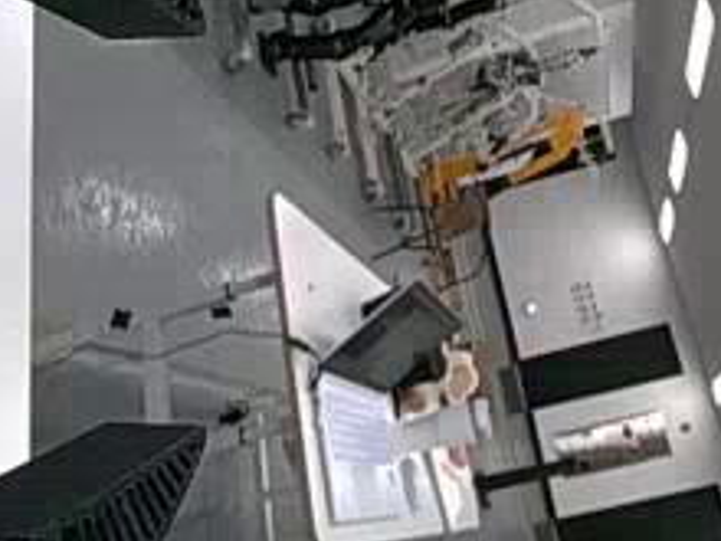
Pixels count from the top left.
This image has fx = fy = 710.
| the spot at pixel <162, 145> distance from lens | 97.6 in. |
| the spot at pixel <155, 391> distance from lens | 54.7 in. |
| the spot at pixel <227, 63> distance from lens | 122.6 in. |
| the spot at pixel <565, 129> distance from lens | 245.2 in. |
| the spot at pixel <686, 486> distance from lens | 330.8 in. |
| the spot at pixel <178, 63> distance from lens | 108.2 in. |
